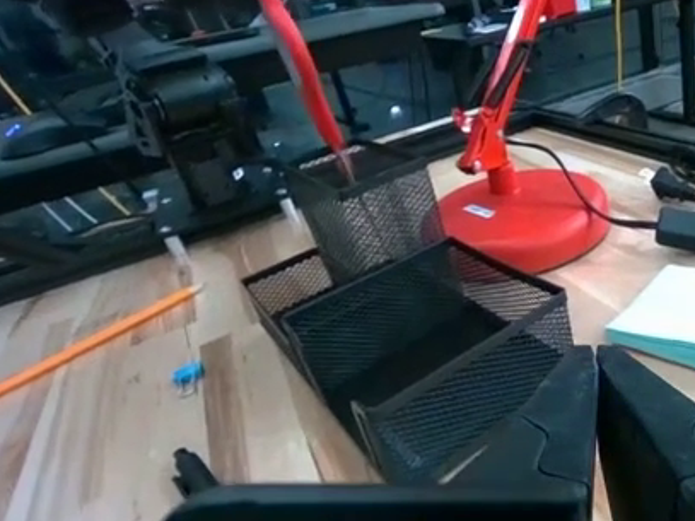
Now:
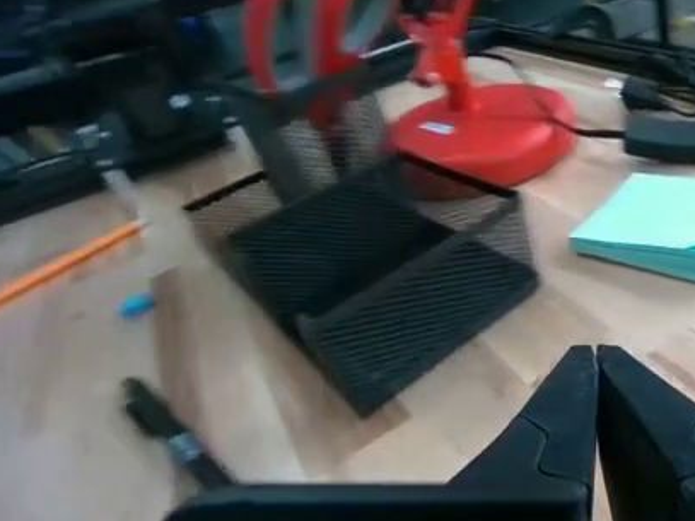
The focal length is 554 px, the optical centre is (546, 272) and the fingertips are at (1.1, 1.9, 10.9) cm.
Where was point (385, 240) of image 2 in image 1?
[431, 322]
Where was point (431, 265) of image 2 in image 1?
[482, 357]
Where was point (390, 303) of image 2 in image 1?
[442, 393]
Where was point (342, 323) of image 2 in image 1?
[397, 412]
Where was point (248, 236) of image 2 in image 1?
[303, 315]
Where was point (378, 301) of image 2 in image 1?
[432, 391]
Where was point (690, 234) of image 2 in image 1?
out of view
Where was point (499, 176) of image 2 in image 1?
[537, 262]
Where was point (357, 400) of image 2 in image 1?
[399, 482]
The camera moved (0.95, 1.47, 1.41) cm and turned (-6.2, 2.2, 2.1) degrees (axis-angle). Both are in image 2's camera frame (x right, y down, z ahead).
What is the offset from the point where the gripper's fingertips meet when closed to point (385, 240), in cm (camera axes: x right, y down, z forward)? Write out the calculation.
Match in image 1: (431, 322)
Lens distortion: small
Without the rotation = (431, 322) rotated by (6.2, -2.2, -2.1) degrees = (410, 267)
Parallax in y = 267 − 240 = 27 px
Pixels from centre = 267 − 272 = -5 px
Depth = (focal length × move down − pixels from centre × move ahead) / parallax = (554 × 1.47 − (-5) × 1.41) / 27 = (814.38 − (-7.05)) / 27 = 821.43 / 27 = 30.4 cm
Right of the camera = (x − centre x) × depth / focal length = (385 − 546) × 30.4 / 554 = -8.8 cm
Down from the camera = (y − centre y) × depth / focal length = (240 − 272) × 30.4 / 554 = -1.8 cm
Offset = (right, down, depth) − fingertips = (-8.8, -1.8, 30.4) − (1.1, 1.9, 10.9) = (-9.9, -3.7, 19.5) cm
Would closing now pinch that exact spot? no
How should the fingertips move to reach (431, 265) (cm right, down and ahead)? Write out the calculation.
Match in image 1: (482, 357)
Lens distortion: small
Without the rotation = (482, 357) rotated by (6.2, -2.2, -2.1) degrees = (463, 299)
Parallax in y = 299 − 265 = 34 px
Pixels from centre = 299 − 272 = 27 px
Depth = (focal length × move down − pixels from centre × move ahead) / parallax = (554 × 1.47 − 27 × 1.41) / 34 = (814.38 − 38.07) / 34 = 776.31 / 34 = 22.8 cm
Right of the camera = (x − centre x) × depth / focal length = (431 − 546) × 22.8 / 554 = -4.7 cm
Down from the camera = (y − centre y) × depth / focal length = (265 − 272) × 22.8 / 554 = -0.3 cm
Offset = (right, down, depth) − fingertips = (-4.7, -0.3, 22.8) − (1.1, 1.9, 10.9) = (-5.8, -2.2, 11.9) cm
Would closing now pinch that exact spot? no
